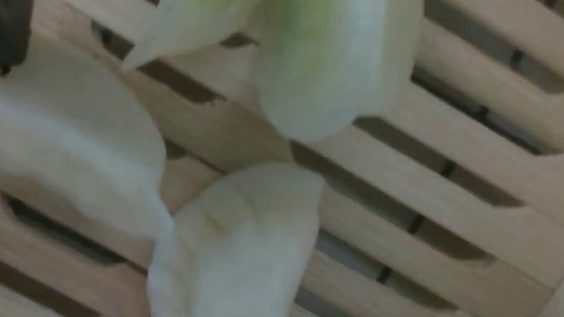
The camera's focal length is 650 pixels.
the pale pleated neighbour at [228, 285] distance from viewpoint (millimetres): 126
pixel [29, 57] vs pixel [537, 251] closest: pixel [29, 57]
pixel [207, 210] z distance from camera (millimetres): 136
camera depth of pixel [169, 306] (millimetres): 134
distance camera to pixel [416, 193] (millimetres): 147
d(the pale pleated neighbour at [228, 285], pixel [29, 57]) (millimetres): 57
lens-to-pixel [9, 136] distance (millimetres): 120
